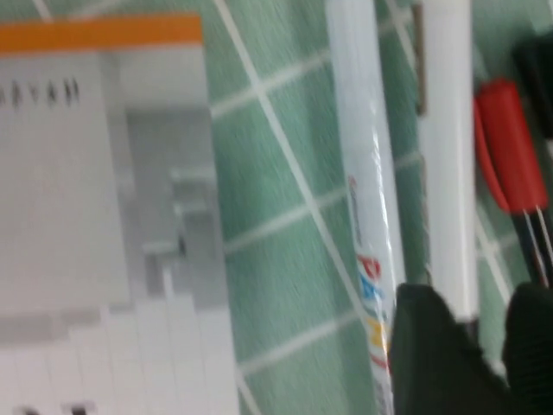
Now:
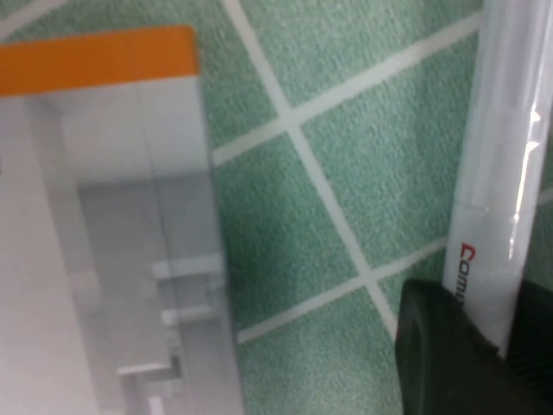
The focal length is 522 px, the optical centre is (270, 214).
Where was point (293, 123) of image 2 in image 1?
[261, 90]
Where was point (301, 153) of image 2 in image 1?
[267, 112]
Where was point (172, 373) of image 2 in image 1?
[179, 254]
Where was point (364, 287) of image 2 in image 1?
[309, 212]
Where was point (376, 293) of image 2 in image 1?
[317, 217]
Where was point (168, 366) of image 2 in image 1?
[177, 247]
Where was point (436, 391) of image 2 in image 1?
on the gripper
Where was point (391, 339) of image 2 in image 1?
[332, 254]
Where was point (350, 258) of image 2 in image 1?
[301, 189]
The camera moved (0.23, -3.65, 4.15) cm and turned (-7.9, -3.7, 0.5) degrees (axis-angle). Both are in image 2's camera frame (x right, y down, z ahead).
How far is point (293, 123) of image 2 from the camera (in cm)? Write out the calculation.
Match in image 1: (261, 90)
Lens distortion: small
Without the rotation = (261, 90) rotated by (7.9, 3.7, -0.5) degrees = (294, 11)
Shift in y = 11 - 123 = -112 px
Pixels from centre = 11 - 214 = -203 px
Depth = (focal length * move down - pixels from centre * move ahead) / shift = (522 * (-3.65) - (-203) * 4.15) / (-112) = (-1905.3 - (-842.45)) / (-112) = -1062.85 / (-112) = 9.5 cm
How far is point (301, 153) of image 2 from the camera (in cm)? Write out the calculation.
Match in image 1: (267, 112)
Lens distortion: small
Without the rotation = (267, 112) rotated by (7.9, 3.7, -0.5) degrees = (300, 34)
Shift in y = 34 - 153 = -119 px
Pixels from centre = 34 - 214 = -180 px
Depth = (focal length * move down - pixels from centre * move ahead) / shift = (522 * (-3.65) - (-180) * 4.15) / (-119) = (-1905.3 - (-747)) / (-119) = -1158.3 / (-119) = 9.7 cm
